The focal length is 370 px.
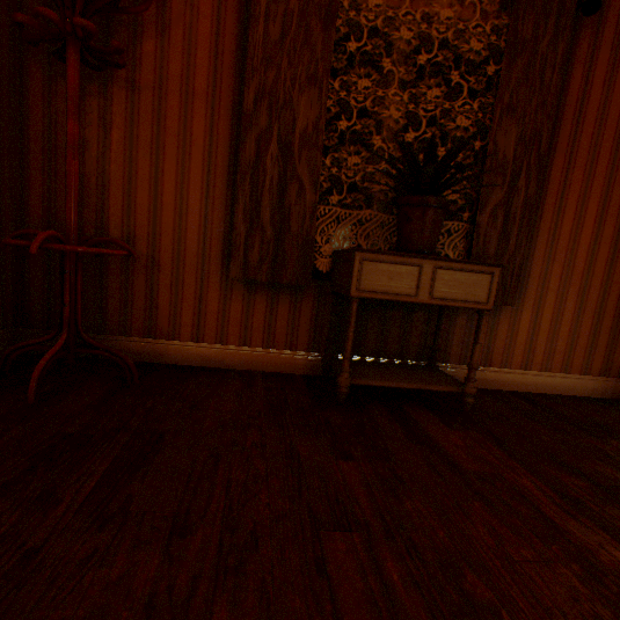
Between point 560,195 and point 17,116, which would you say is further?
point 560,195

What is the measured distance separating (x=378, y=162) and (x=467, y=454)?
1885mm

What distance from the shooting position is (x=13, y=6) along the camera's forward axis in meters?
2.10

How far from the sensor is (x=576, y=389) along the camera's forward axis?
2936mm

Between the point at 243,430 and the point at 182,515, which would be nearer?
the point at 182,515

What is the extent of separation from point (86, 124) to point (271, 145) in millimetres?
1140

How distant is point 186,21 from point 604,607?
314 centimetres

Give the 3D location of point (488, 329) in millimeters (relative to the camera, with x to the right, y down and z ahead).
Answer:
(1283, 149, 2778)

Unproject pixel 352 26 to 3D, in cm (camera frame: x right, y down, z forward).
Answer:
(26, -181, 248)

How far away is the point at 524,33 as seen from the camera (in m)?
2.42

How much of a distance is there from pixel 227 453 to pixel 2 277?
6.24 ft

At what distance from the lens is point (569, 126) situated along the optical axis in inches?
105

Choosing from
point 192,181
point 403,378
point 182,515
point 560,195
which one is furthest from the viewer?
point 560,195

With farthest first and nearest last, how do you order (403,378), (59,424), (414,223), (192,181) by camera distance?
1. (192,181)
2. (403,378)
3. (414,223)
4. (59,424)

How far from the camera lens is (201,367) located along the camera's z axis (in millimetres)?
2464

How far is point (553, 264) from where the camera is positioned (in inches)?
110

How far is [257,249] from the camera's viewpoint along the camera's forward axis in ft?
7.71

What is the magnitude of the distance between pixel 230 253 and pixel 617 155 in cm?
274

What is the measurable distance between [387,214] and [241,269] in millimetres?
1104

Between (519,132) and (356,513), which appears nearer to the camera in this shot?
(356,513)

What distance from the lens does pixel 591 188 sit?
9.02ft

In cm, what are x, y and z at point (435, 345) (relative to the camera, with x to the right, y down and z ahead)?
(84, 25, 256)

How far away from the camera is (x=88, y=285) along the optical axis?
2337 millimetres
